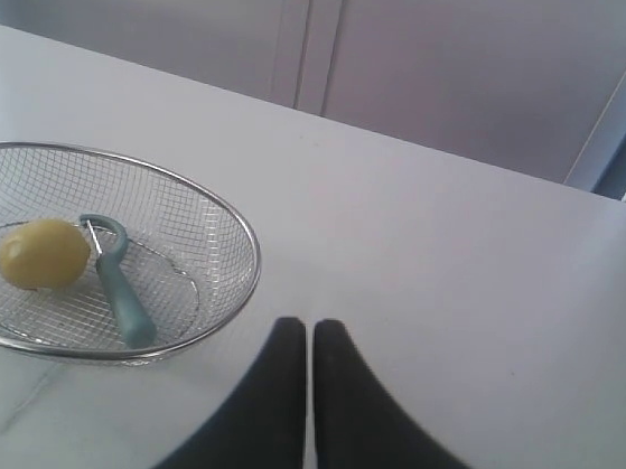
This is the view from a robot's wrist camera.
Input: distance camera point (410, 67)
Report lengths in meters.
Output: Roughly 1.144 meters.
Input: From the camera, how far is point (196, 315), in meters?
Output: Depth: 0.469 meters.
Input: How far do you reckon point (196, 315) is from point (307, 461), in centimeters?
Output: About 15.0 centimeters.
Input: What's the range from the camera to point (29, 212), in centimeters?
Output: Close to 52.3 centimeters.
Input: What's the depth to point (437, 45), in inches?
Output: The depth is 43.3 inches.
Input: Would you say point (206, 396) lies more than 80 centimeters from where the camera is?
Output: No.
